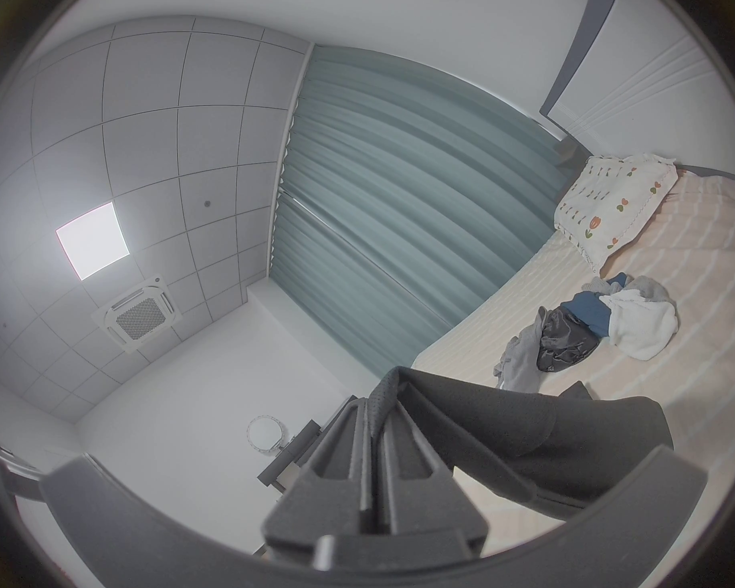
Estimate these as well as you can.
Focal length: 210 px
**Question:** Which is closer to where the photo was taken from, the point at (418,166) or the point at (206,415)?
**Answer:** point at (418,166)

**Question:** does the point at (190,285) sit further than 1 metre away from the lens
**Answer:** Yep

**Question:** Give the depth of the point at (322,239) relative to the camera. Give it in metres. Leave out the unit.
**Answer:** 2.3

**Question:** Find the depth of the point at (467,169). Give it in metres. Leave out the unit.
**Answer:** 1.2

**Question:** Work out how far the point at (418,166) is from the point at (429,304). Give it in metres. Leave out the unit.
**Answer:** 1.2

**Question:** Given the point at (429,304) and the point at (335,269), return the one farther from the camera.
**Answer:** point at (335,269)

